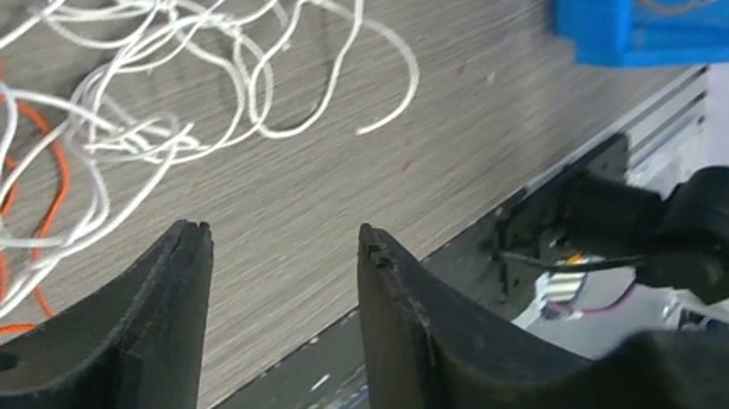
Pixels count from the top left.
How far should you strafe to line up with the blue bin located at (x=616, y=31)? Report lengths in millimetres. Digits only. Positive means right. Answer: 213
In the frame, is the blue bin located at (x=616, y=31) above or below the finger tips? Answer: above
